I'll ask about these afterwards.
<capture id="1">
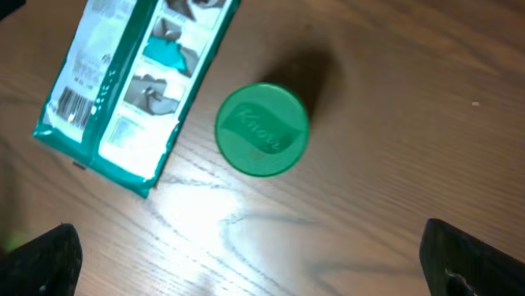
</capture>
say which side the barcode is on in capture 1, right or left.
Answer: left
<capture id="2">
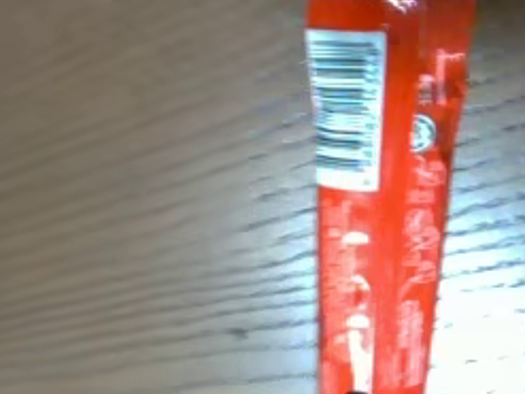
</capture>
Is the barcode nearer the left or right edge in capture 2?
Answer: right
